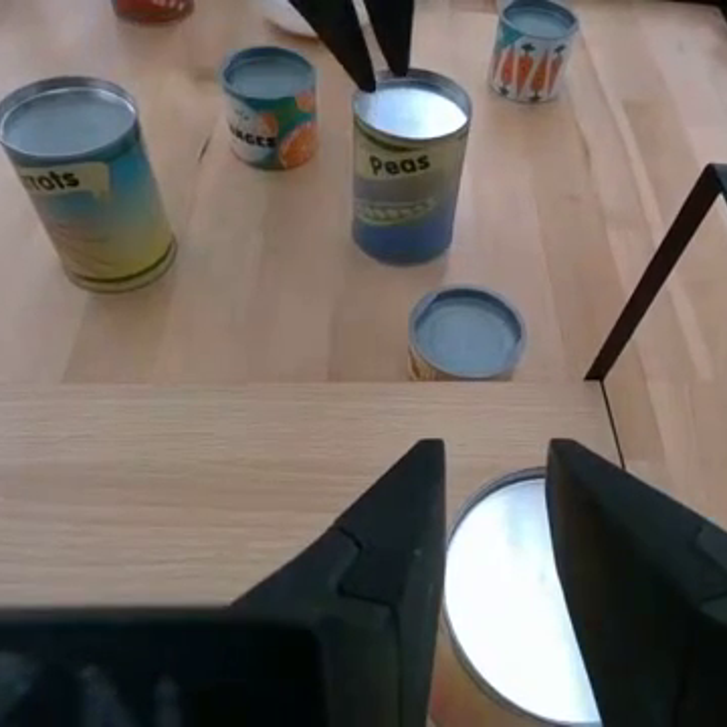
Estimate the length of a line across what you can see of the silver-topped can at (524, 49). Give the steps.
Real size ~ 5.7 cm
Endpoints: (496, 44), (567, 57)
Apparent size = sqrt((567 - 496)**2 + (57 - 44)**2) = 72 px
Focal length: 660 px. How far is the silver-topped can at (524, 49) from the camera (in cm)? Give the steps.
Distance = focal length * real size / apparent size = 660 * 5.7 / 72 = 52.2 cm
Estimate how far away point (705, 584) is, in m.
0.062
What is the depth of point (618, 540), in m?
0.075
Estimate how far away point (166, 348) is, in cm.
36.8
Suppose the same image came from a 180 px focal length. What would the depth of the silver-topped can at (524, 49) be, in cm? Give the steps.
Distance = focal length * real size / apparent size = 180 * 5.7 / 72 = 14.2 cm
